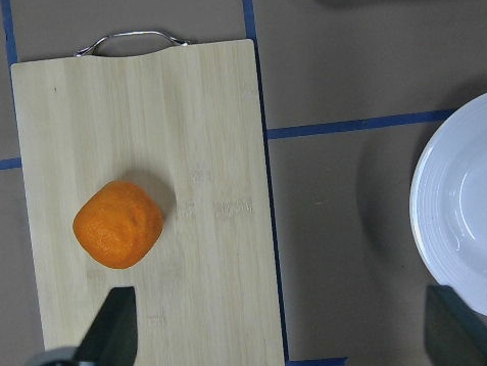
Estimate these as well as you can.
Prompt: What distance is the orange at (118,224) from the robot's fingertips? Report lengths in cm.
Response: 27.8

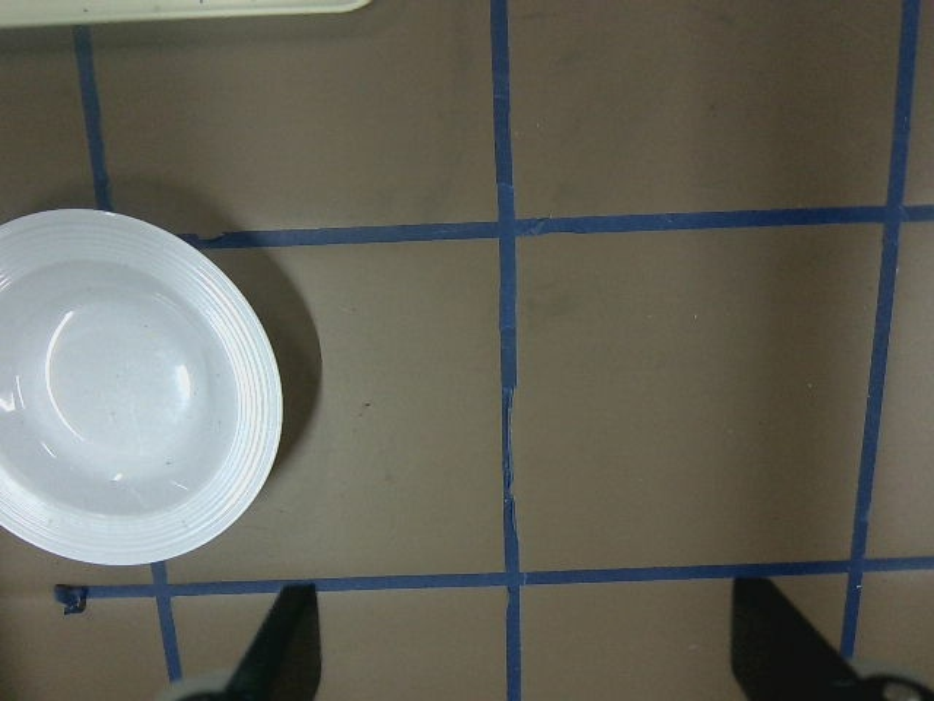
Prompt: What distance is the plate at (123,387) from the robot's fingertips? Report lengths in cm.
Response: 36.3

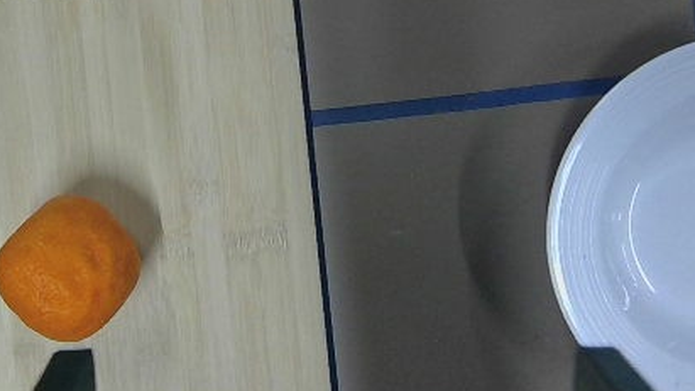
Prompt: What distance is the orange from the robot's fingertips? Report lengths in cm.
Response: 28.0

